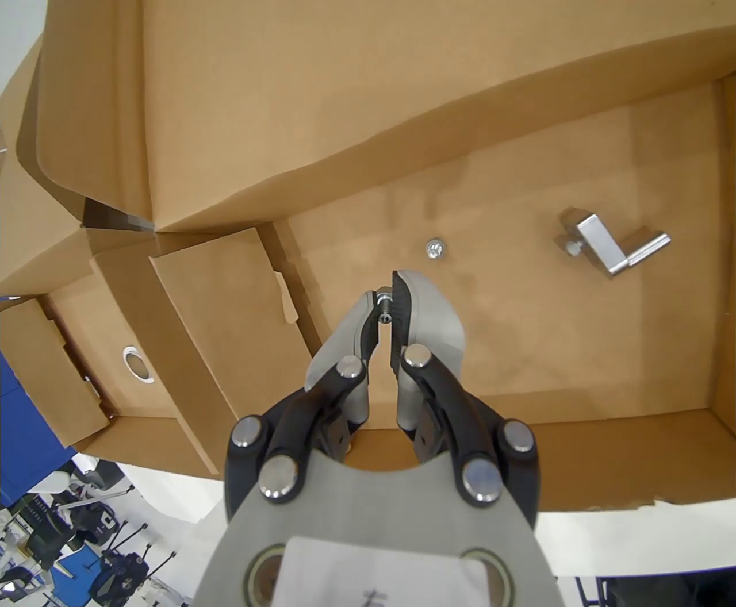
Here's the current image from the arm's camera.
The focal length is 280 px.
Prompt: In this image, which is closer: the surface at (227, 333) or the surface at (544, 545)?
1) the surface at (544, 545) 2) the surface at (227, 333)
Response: 2)

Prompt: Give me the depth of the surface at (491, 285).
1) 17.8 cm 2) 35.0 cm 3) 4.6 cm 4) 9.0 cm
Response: 1)

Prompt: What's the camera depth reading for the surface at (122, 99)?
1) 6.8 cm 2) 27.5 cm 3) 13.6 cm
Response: 3)

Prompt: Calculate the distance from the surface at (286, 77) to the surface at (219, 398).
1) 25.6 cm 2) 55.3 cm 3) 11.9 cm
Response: 1)

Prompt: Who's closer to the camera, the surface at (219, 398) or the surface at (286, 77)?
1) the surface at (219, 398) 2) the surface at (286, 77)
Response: 2)

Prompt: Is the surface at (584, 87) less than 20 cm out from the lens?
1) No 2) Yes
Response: 2)

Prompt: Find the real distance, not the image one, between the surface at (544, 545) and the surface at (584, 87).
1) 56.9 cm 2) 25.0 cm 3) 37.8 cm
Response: 3)

